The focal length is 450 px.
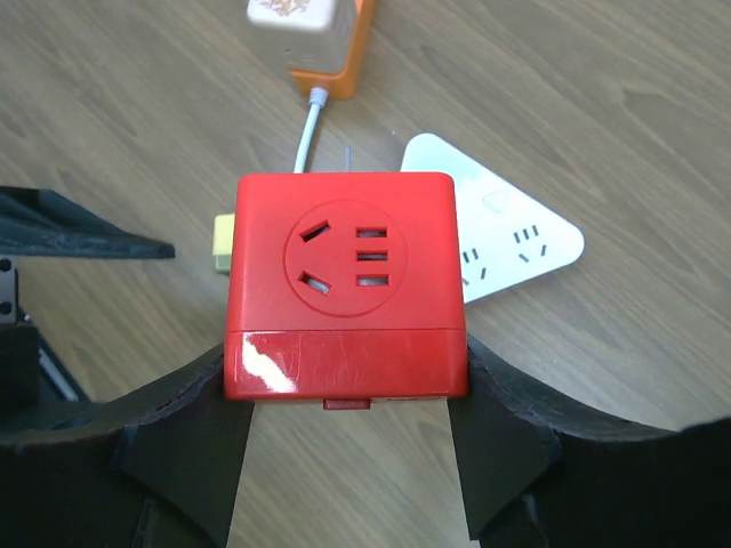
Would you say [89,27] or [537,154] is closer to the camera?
[537,154]

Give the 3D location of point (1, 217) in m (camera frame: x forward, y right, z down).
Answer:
(0.165, -0.136, -0.022)

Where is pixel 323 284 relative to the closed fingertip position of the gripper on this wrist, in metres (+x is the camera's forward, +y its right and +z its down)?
(-0.035, -0.006, -0.017)

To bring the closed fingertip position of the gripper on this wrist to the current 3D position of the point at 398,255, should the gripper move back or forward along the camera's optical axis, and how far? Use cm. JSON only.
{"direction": "back", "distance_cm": 3.5}

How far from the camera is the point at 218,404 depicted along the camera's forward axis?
0.107m

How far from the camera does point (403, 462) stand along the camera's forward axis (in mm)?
325

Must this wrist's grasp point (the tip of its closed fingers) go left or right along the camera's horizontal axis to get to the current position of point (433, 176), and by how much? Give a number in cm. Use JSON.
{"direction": "right", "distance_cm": 2.3}

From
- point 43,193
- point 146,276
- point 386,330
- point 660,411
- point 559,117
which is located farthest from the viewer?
point 146,276

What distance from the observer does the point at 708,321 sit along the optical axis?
11.84 inches

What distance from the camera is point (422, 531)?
12.47 inches

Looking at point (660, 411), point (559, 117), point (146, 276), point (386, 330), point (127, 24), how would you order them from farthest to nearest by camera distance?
point (127, 24) > point (146, 276) > point (559, 117) > point (660, 411) > point (386, 330)

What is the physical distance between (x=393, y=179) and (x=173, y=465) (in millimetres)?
83

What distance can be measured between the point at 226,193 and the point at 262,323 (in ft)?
0.965

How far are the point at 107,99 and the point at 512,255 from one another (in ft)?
1.256

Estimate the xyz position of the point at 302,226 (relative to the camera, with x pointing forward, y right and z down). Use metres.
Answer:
(0.116, -0.017, -0.013)

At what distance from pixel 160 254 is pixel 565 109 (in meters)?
0.300

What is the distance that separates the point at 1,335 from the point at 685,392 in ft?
1.296

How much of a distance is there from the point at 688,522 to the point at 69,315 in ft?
1.491

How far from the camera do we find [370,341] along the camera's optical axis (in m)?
0.109

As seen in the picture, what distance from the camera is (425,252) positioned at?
115 millimetres

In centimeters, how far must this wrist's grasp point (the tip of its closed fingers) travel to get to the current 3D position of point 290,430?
22.3

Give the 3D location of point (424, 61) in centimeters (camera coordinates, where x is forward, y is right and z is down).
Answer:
(35.8, 4.5, -17.2)

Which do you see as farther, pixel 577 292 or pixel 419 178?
pixel 577 292

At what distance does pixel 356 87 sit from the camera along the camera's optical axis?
36.3cm

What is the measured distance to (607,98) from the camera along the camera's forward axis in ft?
1.081

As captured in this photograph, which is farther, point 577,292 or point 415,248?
point 577,292

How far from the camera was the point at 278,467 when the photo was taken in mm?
341
